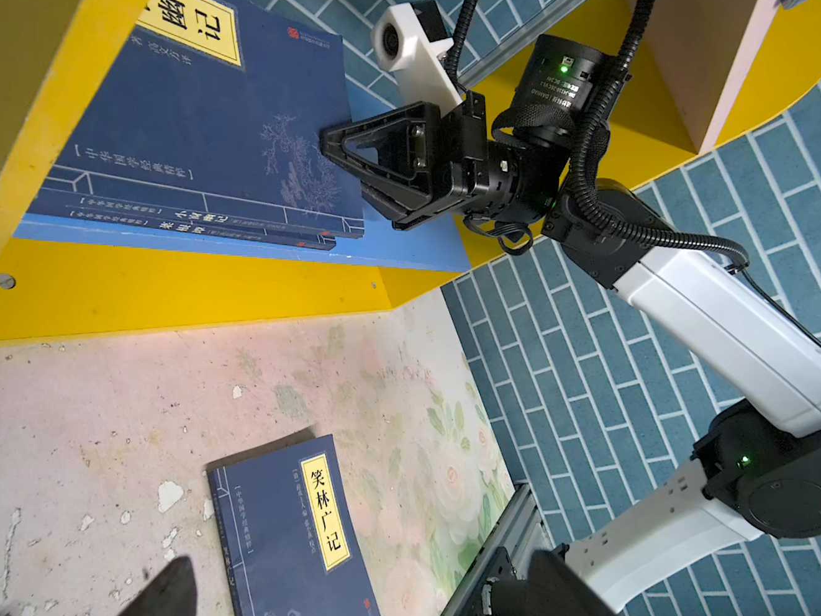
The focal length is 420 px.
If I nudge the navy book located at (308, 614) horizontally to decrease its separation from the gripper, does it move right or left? Right
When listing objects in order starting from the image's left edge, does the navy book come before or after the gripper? Before
